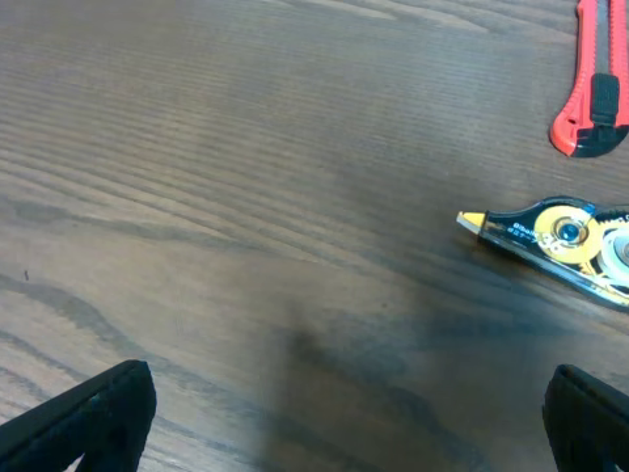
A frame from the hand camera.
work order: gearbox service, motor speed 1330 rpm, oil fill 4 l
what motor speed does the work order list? 1330 rpm
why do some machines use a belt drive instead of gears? belts run quietly, absorb shock and can link shafts that are far apart without needing lubrication.
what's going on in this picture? a gripper's two black fingertips are over a dark wood-grain surface, with a red utility knife and a black and yellow correction tape dispenser off to the right.
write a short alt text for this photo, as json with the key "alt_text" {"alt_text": "a red utility knife and a correction tape dispenser on a dark wooden surface, with black gripper tips at the lower corners"}
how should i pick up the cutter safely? make sure the blade is fully retracted, then grip it by the handle and keep your fingers away from the blade end.
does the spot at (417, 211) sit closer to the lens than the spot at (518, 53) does yes
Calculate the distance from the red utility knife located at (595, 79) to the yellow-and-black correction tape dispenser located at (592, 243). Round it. about 5 inches
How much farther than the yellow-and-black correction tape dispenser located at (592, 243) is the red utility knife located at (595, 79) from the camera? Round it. about 2 inches
